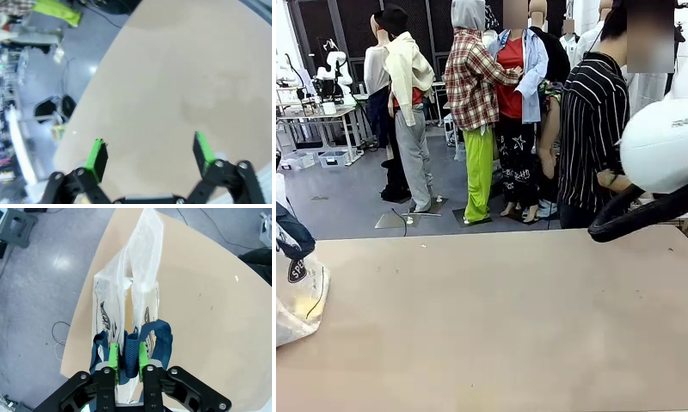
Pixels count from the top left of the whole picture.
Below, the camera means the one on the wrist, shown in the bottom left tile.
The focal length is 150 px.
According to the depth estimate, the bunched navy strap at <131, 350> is 0.13 m from the camera.
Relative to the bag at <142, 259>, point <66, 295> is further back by 1.22 m.
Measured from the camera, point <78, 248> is 1.26 m away.
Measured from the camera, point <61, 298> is 1.36 m away.
